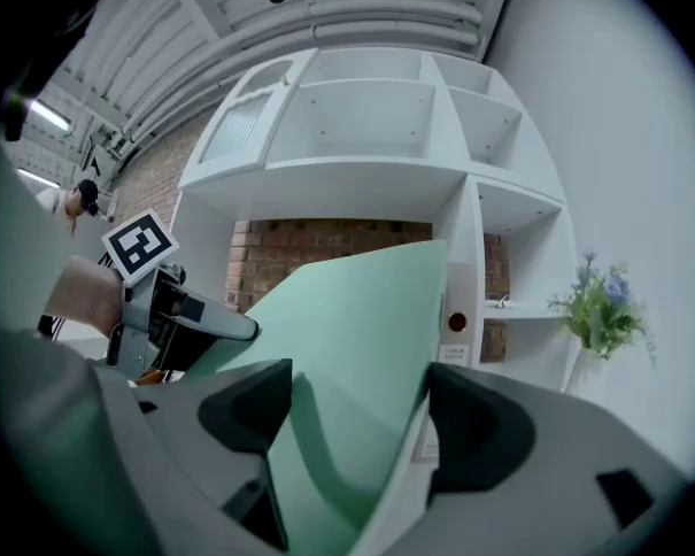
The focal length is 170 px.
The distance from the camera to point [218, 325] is 5.6 inches.
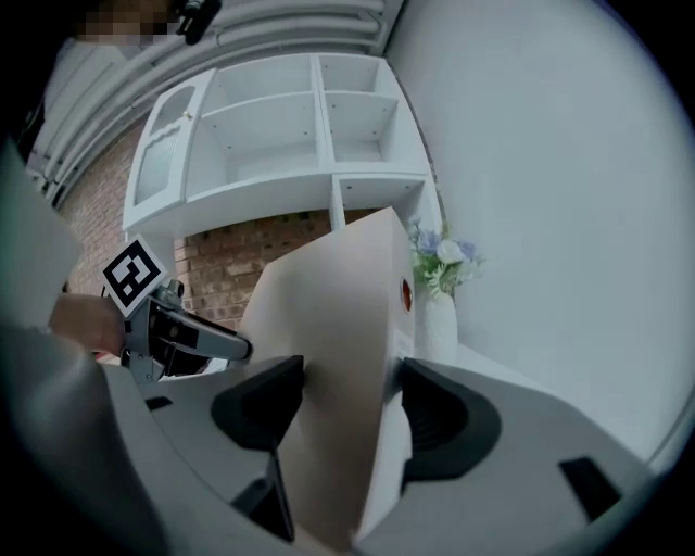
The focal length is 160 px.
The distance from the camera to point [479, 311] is 24.5 inches.
